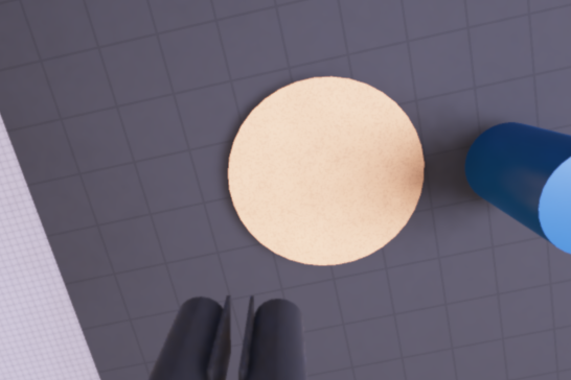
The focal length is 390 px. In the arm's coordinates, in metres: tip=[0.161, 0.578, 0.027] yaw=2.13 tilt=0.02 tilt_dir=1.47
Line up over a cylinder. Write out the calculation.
Cylinder: at (548, 184)
Where the gripper would land: (259, 195)
Gap right in the picture: about 0.104 m
Gap up in the picture: about 0.025 m
Picture right, in the arm's axes = (cos(yaw), sin(yaw)) = (cos(2.13), sin(2.13)) = (-0.531, 0.848)
Picture up, in the arm's axes = (-sin(yaw), cos(yaw)) = (-0.848, -0.531)
Move = gap right * picture right + gap up * picture up = 0.104 * (-0.531, 0.848) + 0.025 * (-0.848, -0.531) = (-0.076, 0.075) m
Target = tip + move = (0.161, 0.578) + (-0.076, 0.075) = (0.085, 0.653) m
Length of the move = sqrt((-0.076)^2 + 0.075^2) = 0.107 m
Lined up before the move (within 0.02 m)? 0.107 >= 0.02, so no
